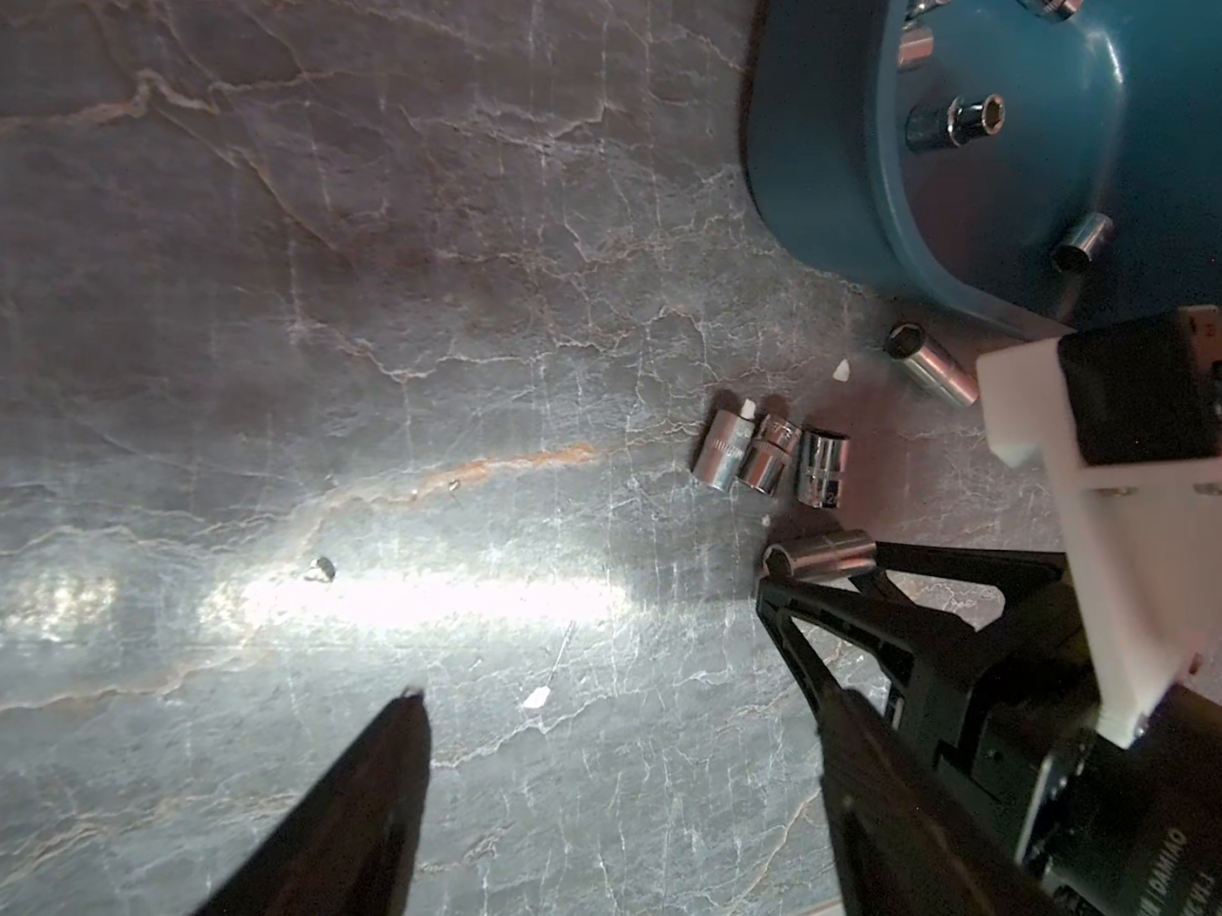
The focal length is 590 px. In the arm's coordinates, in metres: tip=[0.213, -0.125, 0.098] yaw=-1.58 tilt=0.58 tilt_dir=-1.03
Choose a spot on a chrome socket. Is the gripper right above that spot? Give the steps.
Chrome socket: at (825, 551)
Going straight down, the gripper lands at: (476, 524)
Error right in the image ≈ 0.130 m
Error up in the image ≈ -0.031 m
Image right, in the arm's axes = (cos(yaw), sin(yaw)) = (cos(-1.58), sin(-1.58)) = (-0.009, -1.000)
Image up, in the arm's axes = (-sin(yaw), cos(yaw)) = (1.000, -0.009)
Move = error right × image right + error up × image up = 0.130 × (-0.009, -1.000) + (-0.031) × (1.000, -0.009) = (-0.032, -0.130) m
New position = tip + move = (0.213, -0.125) + (-0.032, -0.130) = (0.181, -0.255) m
Distance to move = √((-0.032)² + (-0.130)²) = 0.134 m
Lined up (within 0.02 m)? 0.134 ≥ 0.02, so no
